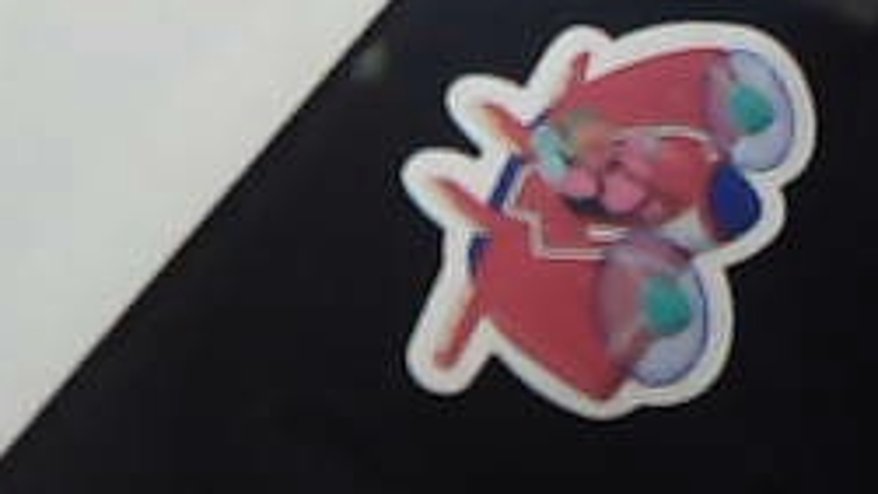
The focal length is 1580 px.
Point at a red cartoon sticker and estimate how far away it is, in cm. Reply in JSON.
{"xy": [627, 173], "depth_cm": 14.3}
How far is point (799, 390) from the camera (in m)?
0.14
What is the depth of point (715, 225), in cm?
14.3
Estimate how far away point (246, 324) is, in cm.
12.9
